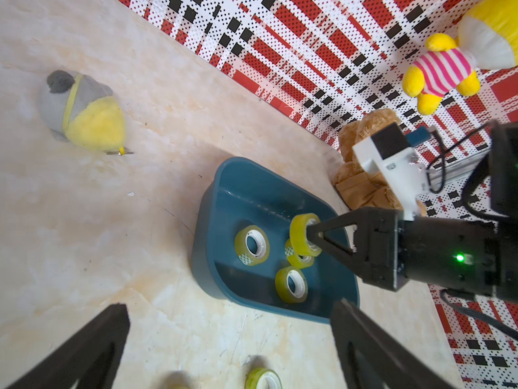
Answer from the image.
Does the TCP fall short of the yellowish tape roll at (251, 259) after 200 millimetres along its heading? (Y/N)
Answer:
N
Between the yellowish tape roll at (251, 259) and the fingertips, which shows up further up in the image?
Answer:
the yellowish tape roll at (251, 259)
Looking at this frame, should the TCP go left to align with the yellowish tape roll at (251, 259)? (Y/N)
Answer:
N
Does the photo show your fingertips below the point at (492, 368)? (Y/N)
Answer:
N
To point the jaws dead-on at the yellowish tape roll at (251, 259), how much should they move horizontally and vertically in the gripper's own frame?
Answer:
28 millimetres right; 117 millimetres down
